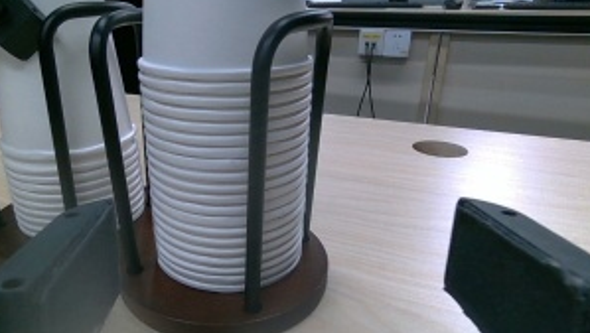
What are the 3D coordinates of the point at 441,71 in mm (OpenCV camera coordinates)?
(495, -322, 1562)

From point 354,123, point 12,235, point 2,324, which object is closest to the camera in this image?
point 2,324

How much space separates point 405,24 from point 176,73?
1.474 meters

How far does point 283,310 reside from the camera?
18.2cm

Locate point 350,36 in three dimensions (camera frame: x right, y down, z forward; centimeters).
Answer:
(19.6, -47.4, 163.8)

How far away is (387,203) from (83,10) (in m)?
0.222

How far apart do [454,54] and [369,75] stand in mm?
290

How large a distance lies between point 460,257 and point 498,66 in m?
1.585

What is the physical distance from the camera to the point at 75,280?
0.235 ft

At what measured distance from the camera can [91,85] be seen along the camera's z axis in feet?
0.673

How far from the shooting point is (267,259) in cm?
19.0

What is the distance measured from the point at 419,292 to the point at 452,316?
0.020m

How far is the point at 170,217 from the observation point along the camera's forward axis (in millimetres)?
182

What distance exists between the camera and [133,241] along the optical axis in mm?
193

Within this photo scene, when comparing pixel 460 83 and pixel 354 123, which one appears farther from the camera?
pixel 460 83

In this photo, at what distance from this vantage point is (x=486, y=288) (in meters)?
0.074

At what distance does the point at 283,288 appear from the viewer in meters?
0.195

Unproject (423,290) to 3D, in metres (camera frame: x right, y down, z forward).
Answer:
(0.063, 0.062, 0.219)

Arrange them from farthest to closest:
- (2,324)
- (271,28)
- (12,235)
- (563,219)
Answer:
1. (563,219)
2. (12,235)
3. (271,28)
4. (2,324)

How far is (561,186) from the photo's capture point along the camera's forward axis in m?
0.351

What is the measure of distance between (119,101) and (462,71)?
1.495m

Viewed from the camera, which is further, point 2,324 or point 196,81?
point 196,81

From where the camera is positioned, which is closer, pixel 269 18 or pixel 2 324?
pixel 2 324
